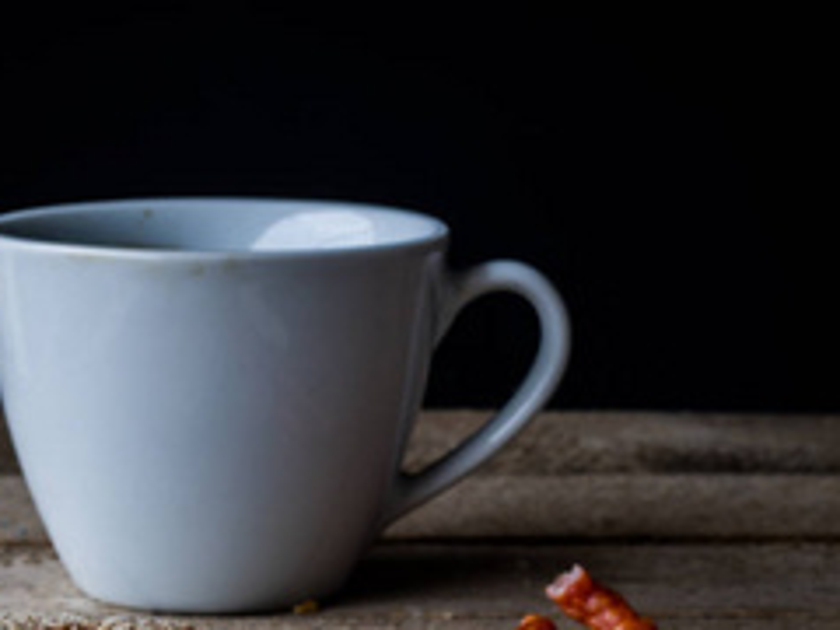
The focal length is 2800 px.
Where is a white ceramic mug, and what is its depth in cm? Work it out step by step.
Location: (229, 383)
Edges: (5, 397), (565, 362)
Apparent size = √((565 - 5)² + (397 - 362)²) = 561 px
True size ≈ 10.9 cm
Distance = focal length · true size / apparent size = 2800 · 10.9 / 561 = 54.4 cm
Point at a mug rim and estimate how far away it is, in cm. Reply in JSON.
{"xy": [239, 204], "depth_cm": 60.4}
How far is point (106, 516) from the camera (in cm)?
55.2
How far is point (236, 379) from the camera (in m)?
0.534
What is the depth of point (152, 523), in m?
0.548
